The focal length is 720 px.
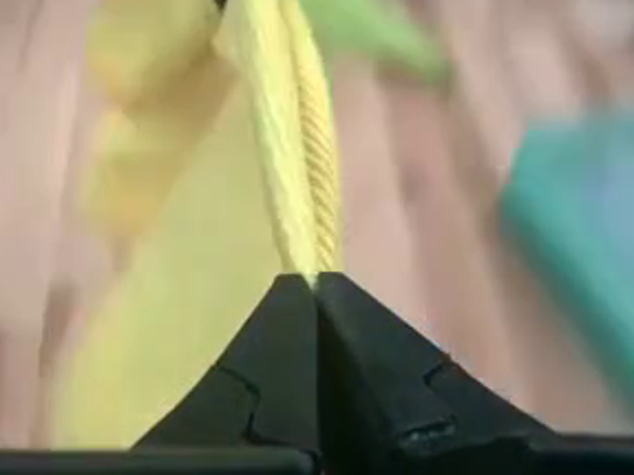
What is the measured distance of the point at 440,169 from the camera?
0.518 m

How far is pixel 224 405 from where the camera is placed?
0.066 metres

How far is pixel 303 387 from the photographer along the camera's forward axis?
0.236 ft

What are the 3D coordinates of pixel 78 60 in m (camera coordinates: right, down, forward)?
(-0.172, -0.127, 0.495)

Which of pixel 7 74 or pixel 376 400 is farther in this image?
pixel 7 74

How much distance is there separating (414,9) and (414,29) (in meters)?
0.057

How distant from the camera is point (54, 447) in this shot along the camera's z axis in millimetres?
343

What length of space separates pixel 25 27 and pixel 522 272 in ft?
1.276

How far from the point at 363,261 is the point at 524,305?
0.103 meters

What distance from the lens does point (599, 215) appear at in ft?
1.563

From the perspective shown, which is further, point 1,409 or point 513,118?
point 513,118

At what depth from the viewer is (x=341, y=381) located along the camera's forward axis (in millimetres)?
84

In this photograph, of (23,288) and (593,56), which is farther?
(593,56)

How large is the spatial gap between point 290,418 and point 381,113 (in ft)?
1.592

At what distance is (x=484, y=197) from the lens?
513 millimetres

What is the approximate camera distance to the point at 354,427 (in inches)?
3.15

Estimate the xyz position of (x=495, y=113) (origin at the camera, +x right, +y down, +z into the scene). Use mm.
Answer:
(136, -96, 569)
